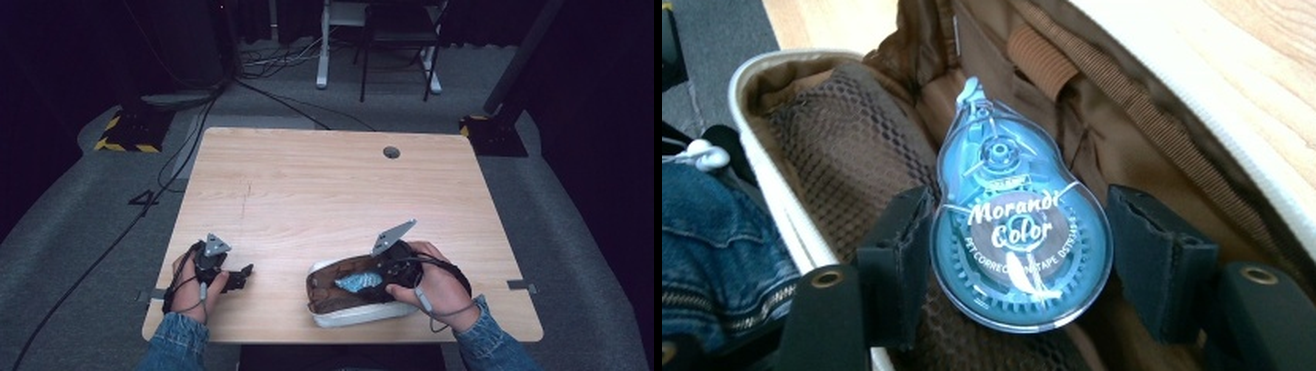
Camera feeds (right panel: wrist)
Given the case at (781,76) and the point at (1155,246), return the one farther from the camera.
Between the case at (781,76) and the point at (1155,246), the one lying at greater depth is the case at (781,76).
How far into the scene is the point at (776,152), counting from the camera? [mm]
Relative to the camera, the point at (776,152) sits at a depth of 106 mm.
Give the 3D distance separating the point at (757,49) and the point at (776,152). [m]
The direct distance between the point at (757,49) and the point at (776,152) works out to 1.19 m.
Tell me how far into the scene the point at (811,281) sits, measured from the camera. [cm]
Measured from the camera, the point at (811,281) is 6 cm away.
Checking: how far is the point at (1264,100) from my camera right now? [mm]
The estimated depth of the point at (1264,100) from the camera is 178 mm.
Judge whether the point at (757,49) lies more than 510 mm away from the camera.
Yes.
